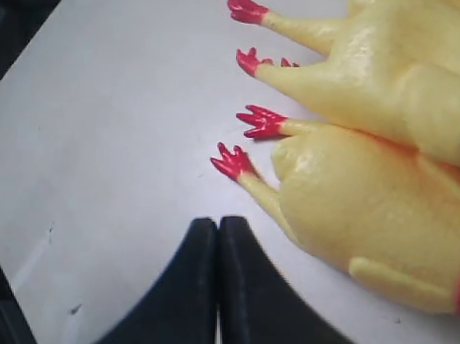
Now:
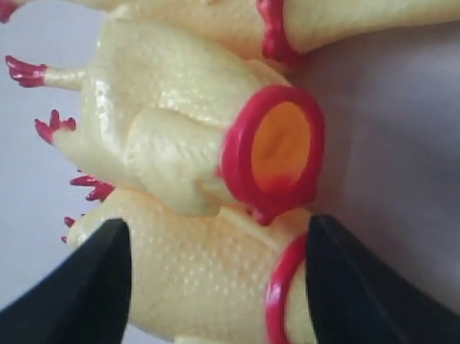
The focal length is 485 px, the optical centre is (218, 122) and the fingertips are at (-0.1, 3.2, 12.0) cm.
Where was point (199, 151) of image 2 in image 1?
out of view
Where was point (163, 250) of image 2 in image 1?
[373, 185]
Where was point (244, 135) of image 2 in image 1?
out of view
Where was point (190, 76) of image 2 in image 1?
out of view
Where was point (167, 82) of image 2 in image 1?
[447, 48]
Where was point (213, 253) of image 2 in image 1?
[424, 203]
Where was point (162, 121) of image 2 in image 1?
[445, 77]
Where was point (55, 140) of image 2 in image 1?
[258, 72]
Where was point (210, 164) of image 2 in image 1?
out of view
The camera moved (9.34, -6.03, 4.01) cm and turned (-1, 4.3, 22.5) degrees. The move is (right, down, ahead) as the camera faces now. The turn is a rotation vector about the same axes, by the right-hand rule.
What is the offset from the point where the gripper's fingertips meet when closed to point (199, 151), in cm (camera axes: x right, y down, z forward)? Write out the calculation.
Match in image 1: out of view, so can't triangulate
Depth by eye: about 17.8 cm
Right of the camera = (x - centre x) * depth / focal length = (199 - 218) * 17.8 / 485 = -0.7 cm
Down from the camera = (y - centre y) * depth / focal length = (151 - 122) * 17.8 / 485 = 1.1 cm
From the fingertips = (right, down, depth) - fingertips = (-0.7, 1.1, 17.8) - (-0.1, 3.2, 12.0) = (-0.6, -2.1, 5.8) cm
Would closing now pinch that exact spot? no
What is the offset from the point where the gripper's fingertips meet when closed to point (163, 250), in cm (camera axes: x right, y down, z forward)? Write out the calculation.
Match in image 1: (373, 185)
Lens distortion: small
Corrected for the turn = (373, 185) rotated by (1, -4.3, -22.5) degrees = (345, 120)
Shift in x = 345 - 163 = 182 px
Pixels from centre = 345 - 218 = 127 px
Depth = (focal length * move right - pixels from centre * move ahead) / shift = (485 * 9.34 - 127 * 4.01) / 182 = (4529.9 - 509.27) / 182 = 4020.63 / 182 = 22.1 cm
Right of the camera = (x - centre x) * depth / focal length = (163 - 218) * 22.1 / 485 = -2.5 cm
Down from the camera = (y - centre y) * depth / focal length = (250 - 122) * 22.1 / 485 = 5.8 cm
From the fingertips = (right, down, depth) - fingertips = (-2.5, 5.8, 22.1) - (-0.1, 3.2, 12.0) = (-2.4, 2.6, 10.1) cm
Would closing now pinch that exact spot? no
